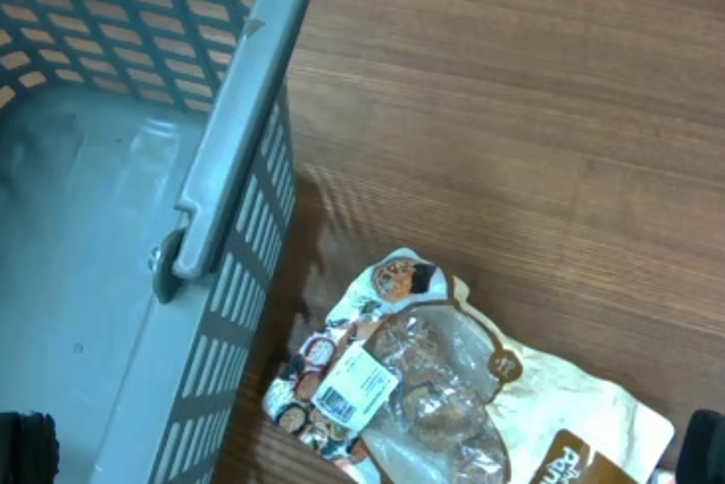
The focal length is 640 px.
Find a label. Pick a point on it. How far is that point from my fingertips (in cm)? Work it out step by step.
Where the fingertips would meet: at (353, 447), depth ≈ 9.5 cm
Label: at (355, 387), depth ≈ 41.9 cm
Ahead = object depth - fingertip depth = 41.9 - 9.5 = 32.4 cm
Right of the fingertips ≈ -0.2 cm
Down from the fingertips ≈ 7.5 cm
Straight-line distance = sqrt(ahead^2 + right^2 + down^2) = sqrt(32.4^2 + (-0.2)^2 + 7.5^2) = 33.3 cm
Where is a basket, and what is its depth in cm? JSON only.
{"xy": [12, 22], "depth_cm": 40.9}
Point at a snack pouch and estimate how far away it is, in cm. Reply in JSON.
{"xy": [502, 445], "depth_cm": 40.3}
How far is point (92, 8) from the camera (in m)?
0.370
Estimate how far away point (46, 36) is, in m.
0.416
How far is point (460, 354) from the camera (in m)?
0.424
